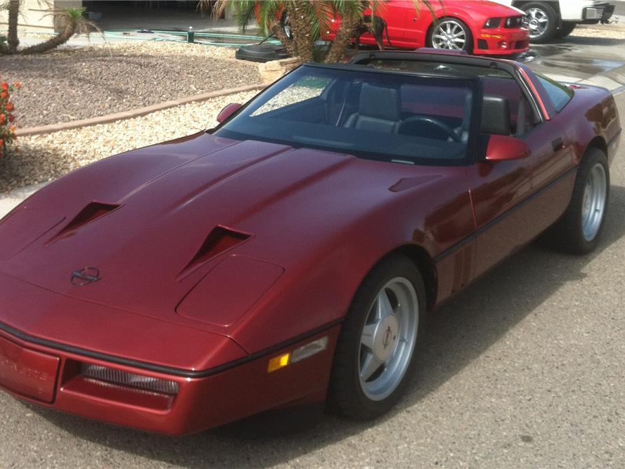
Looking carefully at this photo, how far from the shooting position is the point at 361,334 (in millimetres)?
3242

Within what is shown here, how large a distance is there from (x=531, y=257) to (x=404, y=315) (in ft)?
7.22

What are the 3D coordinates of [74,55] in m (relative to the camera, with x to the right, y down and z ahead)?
(-3.14, -2.36, 11.16)

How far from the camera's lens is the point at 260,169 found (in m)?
3.89

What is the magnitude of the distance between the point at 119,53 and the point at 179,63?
3.33 feet

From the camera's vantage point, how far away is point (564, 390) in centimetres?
379

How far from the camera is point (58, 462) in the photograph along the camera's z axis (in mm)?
3119

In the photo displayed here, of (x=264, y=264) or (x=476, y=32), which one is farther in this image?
(x=476, y=32)

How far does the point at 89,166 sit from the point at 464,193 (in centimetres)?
185

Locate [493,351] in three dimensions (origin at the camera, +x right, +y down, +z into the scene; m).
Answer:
(0.89, 0.58, 4.20)

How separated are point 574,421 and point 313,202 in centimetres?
141

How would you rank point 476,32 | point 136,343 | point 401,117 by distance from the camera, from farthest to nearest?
point 476,32 → point 401,117 → point 136,343

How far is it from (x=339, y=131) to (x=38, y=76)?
20.4 ft

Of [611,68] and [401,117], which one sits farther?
[611,68]

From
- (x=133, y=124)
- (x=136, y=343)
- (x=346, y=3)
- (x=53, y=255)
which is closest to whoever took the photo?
(x=136, y=343)

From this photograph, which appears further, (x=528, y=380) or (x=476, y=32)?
(x=476, y=32)

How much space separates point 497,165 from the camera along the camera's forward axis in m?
4.31

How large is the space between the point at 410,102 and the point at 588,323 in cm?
152

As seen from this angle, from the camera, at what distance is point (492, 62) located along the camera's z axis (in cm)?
522

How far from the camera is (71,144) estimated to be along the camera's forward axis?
7466mm

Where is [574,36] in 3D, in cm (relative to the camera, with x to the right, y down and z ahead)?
(618, -467, 2009)

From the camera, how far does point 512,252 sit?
14.9ft

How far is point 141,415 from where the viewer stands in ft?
9.25
